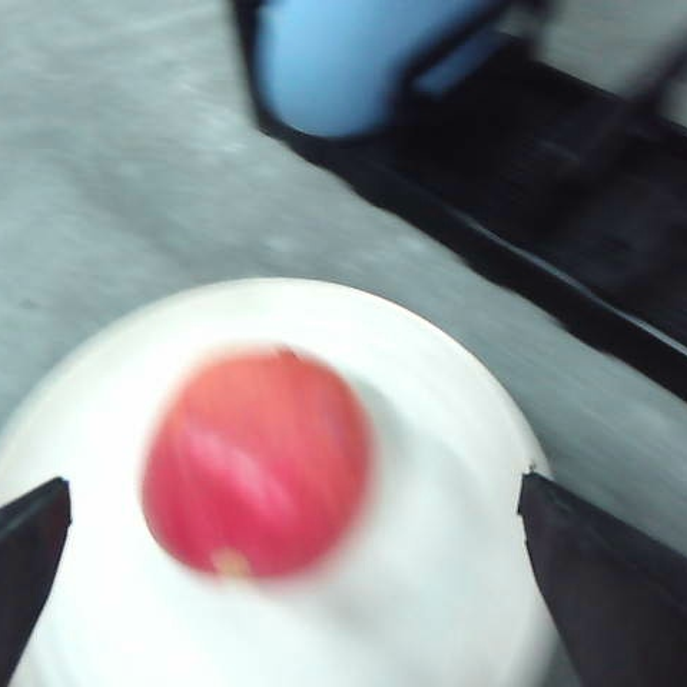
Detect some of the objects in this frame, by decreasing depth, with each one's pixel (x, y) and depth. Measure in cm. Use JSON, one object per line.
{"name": "blue cup", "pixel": [324, 67], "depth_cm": 23.9}
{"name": "red apple", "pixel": [258, 465], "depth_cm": 18.7}

